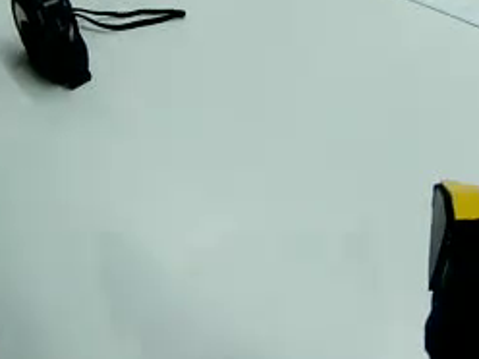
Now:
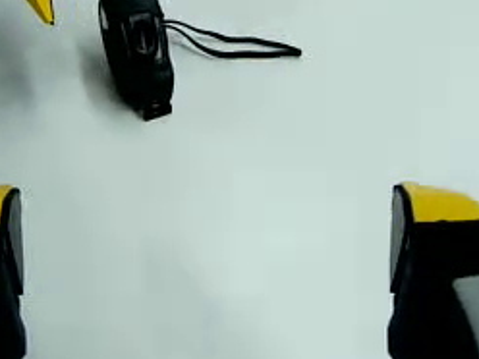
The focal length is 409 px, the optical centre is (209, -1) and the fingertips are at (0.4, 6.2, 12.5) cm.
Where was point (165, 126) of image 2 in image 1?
[88, 90]
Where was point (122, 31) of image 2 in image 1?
[39, 17]
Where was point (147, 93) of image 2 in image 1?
[68, 67]
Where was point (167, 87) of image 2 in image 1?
[83, 58]
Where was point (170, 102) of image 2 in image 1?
[89, 71]
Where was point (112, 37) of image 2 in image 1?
[30, 25]
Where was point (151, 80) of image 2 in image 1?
[69, 54]
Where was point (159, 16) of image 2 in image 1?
[66, 1]
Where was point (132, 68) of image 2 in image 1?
[51, 48]
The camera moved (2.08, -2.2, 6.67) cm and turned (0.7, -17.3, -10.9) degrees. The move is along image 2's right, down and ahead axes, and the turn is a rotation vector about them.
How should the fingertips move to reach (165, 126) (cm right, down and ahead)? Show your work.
Match in image 1: (88, 90)
Lens distortion: small
Without the rotation = (88, 90) rotated by (-0.7, 17.3, 10.9) degrees = (199, 79)
Parallax in y = 79 - 126 = -47 px
Pixels from centre = 79 - (-1) = 80 px
Depth = (focal length * move down - pixels from centre * move ahead) / parallax = (409 * (-2.2) - 80 * 6.67) / (-47) = (-899.8 - 533.6) / (-47) = -1433.4 / (-47) = 30.5 cm
Right of the camera ~ -3.5 cm
Down from the camera ~ 9.8 cm
From the fingertips = (right, down, depth) - fingertips = (-3.5, 9.8, 30.5) - (0.4, 6.2, 12.5) = (-3.9, 3.6, 18.0) cm
Between the fingers? no
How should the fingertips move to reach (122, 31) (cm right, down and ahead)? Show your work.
Match in image 1: (39, 17)
Lens distortion: too large to triangulate
Depth ~ 30.0 cm
Right of the camera = (x - centre x) * depth / focal length = (122 - 209) * 30.0 / 409 = -6.4 cm
Down from the camera = (y - centre y) * depth / focal length = (31 - (-1)) * 30.0 / 409 = 2.3 cm
From the fingertips = (right, down, depth) - fingertips = (-6.4, 2.3, 30.0) - (0.4, 6.2, 12.5) = (-6.8, -3.9, 17.5) cm
Between the fingers? no
